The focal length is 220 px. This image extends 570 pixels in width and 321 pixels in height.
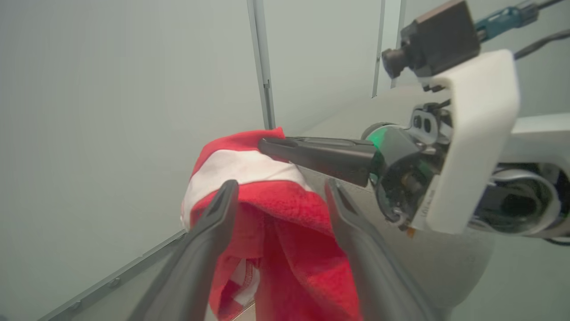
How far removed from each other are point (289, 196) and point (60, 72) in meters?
0.630

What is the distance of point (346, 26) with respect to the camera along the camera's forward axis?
1.134 m

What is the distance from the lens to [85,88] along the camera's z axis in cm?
48.3

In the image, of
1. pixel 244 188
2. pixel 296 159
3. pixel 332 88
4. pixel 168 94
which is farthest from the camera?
pixel 332 88

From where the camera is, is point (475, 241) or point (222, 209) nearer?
point (222, 209)

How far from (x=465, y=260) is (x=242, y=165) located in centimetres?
44.6

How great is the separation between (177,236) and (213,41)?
0.666 m

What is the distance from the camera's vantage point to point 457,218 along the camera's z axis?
0.100m

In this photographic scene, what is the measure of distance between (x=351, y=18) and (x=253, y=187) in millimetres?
1353

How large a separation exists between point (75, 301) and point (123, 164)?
0.417m

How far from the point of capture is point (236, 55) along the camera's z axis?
750mm

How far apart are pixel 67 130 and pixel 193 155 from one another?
1.039ft

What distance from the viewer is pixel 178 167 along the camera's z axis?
0.705 m

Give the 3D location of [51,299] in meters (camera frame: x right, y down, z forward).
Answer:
(-0.624, 0.347, 0.532)

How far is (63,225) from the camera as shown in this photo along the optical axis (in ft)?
1.694

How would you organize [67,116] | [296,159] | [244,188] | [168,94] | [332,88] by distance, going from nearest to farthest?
[244,188] < [296,159] < [67,116] < [168,94] < [332,88]

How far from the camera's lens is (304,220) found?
0.395 ft

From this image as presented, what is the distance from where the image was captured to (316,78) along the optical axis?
1093mm

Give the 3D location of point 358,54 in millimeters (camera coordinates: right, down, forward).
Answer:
(439, -694, 1296)

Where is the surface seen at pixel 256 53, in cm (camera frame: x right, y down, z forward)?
(-10.9, -43.6, 81.0)

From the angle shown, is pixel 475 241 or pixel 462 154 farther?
pixel 475 241

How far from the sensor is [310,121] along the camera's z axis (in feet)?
3.808

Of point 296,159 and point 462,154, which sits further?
point 296,159
